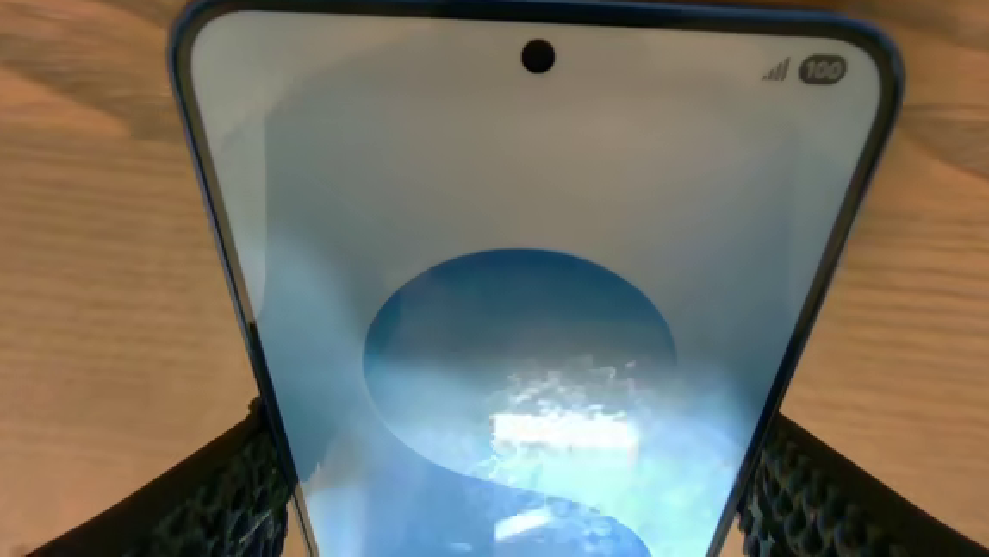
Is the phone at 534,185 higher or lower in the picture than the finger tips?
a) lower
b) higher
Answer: b
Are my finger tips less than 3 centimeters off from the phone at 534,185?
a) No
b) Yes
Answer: a
